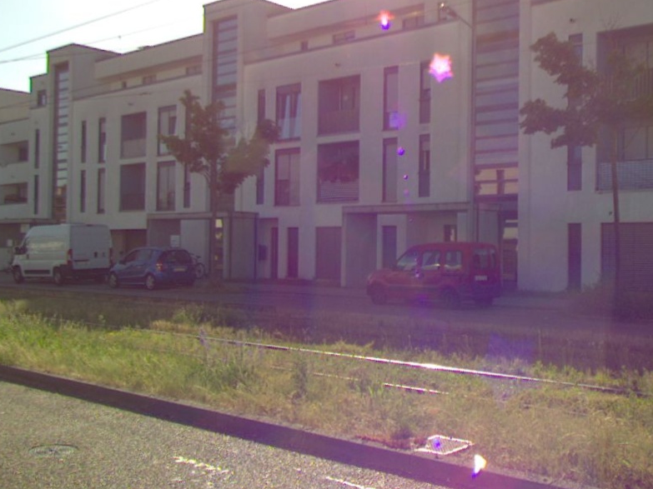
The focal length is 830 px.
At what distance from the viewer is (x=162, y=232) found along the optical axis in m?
39.6

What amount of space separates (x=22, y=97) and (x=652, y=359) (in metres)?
59.0

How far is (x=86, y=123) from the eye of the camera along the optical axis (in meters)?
49.4

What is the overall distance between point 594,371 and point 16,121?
59.0 metres

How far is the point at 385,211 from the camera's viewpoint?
28825 millimetres

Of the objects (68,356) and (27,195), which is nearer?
(68,356)

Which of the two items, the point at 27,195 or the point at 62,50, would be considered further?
the point at 27,195

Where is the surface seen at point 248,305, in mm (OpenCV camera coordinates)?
(-2122, 1650, 23612)

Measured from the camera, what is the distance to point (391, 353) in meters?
11.7

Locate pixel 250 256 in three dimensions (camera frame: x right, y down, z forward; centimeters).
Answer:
(-314, 52, 3598)

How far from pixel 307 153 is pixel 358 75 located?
414cm

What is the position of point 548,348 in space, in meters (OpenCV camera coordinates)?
(3.44, 1.56, 12.61)

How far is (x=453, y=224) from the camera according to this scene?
32.4 metres

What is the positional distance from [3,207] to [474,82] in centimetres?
4485

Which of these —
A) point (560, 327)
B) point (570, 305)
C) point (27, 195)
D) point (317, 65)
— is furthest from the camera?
point (27, 195)

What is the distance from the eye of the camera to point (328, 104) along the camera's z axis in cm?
3644

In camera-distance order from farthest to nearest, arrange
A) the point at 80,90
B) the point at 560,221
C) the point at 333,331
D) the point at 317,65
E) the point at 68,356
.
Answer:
the point at 80,90 → the point at 317,65 → the point at 560,221 → the point at 333,331 → the point at 68,356

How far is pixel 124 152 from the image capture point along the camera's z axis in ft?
154

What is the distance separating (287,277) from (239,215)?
3.72 metres

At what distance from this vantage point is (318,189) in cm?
3596

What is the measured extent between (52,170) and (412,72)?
28477 mm

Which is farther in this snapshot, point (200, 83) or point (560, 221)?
point (200, 83)

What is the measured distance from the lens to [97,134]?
48.6m
